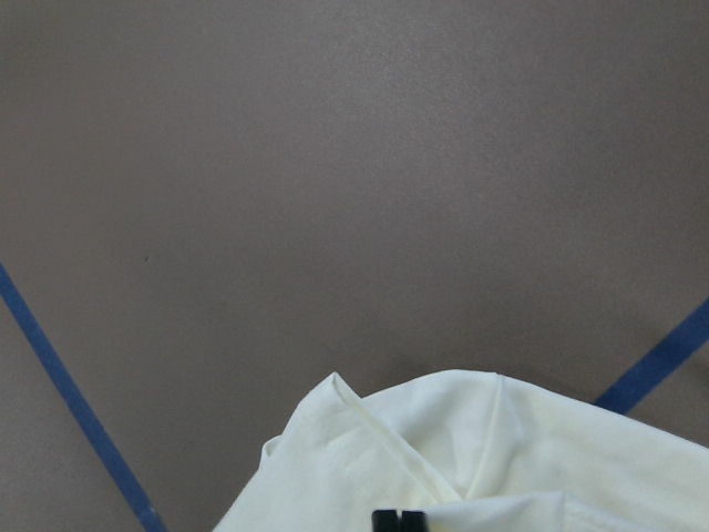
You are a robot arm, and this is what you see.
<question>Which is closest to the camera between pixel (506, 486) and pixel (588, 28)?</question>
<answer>pixel (506, 486)</answer>
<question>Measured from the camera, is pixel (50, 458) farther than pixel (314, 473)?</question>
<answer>yes</answer>
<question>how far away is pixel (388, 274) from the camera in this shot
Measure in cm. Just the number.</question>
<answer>21.8</answer>
